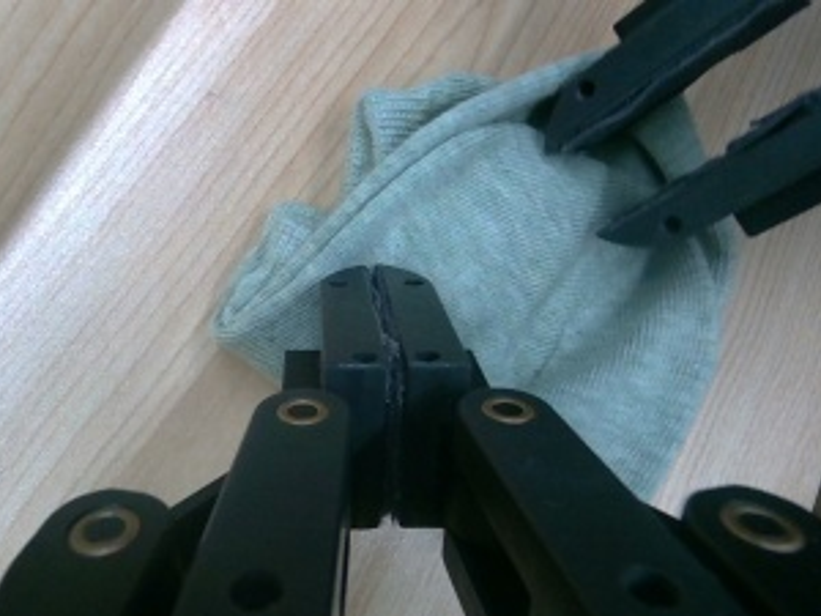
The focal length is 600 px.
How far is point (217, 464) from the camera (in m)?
0.111
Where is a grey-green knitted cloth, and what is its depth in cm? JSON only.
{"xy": [587, 316], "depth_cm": 10.7}
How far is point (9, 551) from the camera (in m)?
0.102
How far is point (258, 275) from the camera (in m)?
0.107
